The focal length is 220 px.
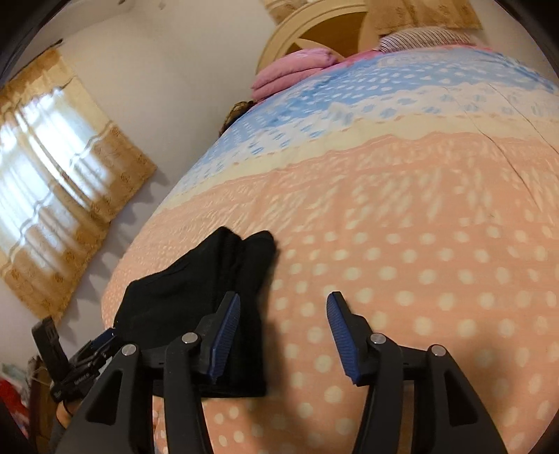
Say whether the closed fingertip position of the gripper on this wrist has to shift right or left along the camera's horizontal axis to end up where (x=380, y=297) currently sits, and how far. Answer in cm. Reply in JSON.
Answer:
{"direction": "right", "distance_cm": 5.1}

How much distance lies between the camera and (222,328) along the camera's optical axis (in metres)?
0.09

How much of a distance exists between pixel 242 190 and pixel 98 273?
4.767 feet

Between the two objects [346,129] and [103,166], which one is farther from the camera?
[103,166]

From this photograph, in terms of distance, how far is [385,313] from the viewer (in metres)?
0.10

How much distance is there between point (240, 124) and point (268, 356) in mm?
990

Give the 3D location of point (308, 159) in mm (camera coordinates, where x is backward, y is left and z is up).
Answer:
(-270, -36, 108)

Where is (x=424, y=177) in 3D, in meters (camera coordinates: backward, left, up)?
(-0.139, -0.114, 0.050)

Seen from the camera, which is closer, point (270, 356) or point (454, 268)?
point (454, 268)

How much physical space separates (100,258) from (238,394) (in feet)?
5.14

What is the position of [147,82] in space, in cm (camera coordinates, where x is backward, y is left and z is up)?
(-121.4, 115.6, 137.1)

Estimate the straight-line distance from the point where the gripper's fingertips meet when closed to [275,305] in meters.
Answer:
0.02

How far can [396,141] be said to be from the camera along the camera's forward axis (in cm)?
19.0

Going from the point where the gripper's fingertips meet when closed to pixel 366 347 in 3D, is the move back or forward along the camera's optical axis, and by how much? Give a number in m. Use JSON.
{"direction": "back", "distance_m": 0.059}

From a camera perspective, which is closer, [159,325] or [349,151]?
[159,325]

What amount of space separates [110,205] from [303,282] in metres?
1.55

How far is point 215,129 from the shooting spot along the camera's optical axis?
71.43 inches

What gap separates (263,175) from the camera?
1.036ft

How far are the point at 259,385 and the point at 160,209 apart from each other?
0.70 meters

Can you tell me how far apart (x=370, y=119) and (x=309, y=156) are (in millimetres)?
112

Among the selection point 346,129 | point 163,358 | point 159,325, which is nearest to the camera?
point 163,358

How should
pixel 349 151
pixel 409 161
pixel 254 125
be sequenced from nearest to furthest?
pixel 409 161
pixel 349 151
pixel 254 125

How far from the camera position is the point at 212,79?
1518mm

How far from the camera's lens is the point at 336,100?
1.320 ft

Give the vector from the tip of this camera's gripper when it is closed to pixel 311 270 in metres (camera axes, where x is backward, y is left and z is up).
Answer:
(-0.015, -0.019, 0.016)

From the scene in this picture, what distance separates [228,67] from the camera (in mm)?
1394

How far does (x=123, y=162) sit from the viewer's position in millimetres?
1164
